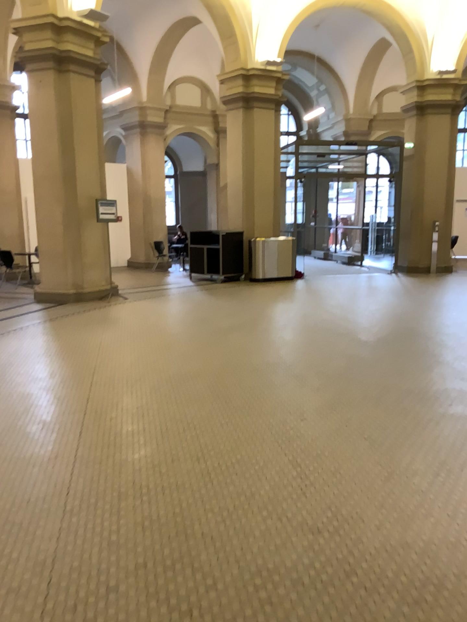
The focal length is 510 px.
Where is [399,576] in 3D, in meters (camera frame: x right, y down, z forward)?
(0.69, 1.12, 2.15)

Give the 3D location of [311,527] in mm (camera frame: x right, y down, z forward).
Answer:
(372, 1056, 2490)

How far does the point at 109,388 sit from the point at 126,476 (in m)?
1.56

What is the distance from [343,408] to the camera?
4.00 m

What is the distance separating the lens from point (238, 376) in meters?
4.79

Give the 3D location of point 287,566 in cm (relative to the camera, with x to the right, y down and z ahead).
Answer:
(23, 111, 221)

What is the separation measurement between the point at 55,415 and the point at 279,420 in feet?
5.54

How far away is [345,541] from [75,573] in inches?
47.4

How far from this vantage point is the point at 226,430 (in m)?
3.62

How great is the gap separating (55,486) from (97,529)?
1.78ft

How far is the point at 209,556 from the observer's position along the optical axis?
228 cm

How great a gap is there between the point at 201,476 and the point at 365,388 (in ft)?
6.44

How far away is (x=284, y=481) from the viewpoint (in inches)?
115

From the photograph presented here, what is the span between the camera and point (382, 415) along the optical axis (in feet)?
12.6

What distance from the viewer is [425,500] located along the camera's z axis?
2723 millimetres

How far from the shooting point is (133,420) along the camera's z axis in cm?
382

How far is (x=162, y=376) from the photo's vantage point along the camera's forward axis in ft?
15.7
